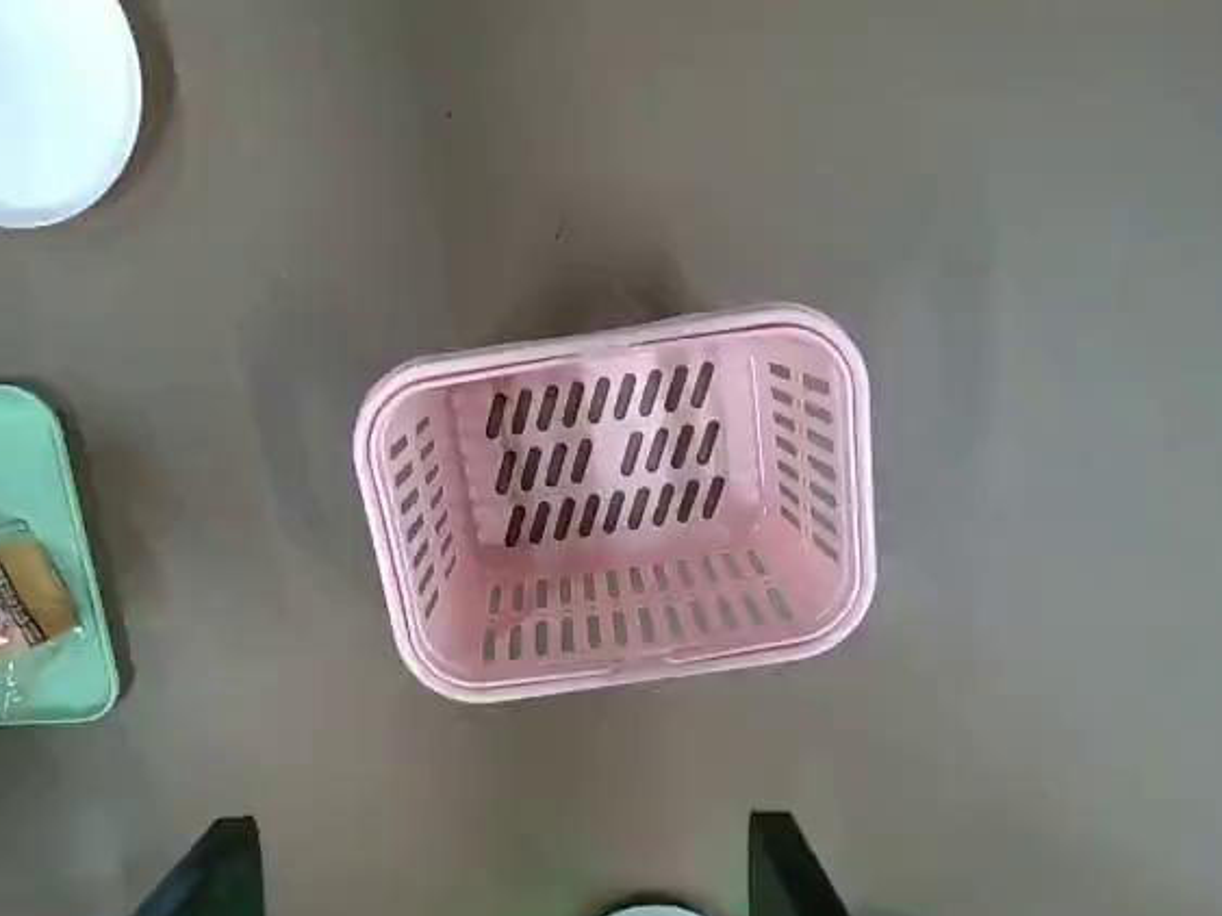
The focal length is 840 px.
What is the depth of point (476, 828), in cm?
69.9
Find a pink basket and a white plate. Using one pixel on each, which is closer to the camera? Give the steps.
Pink basket: pixel (630, 504), depth ≈ 61.3 cm
White plate: pixel (3, 103), depth ≈ 53.6 cm
Depths: 53.6 < 61.3
Answer: white plate
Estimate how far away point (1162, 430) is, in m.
0.592
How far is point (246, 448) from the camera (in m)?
0.605
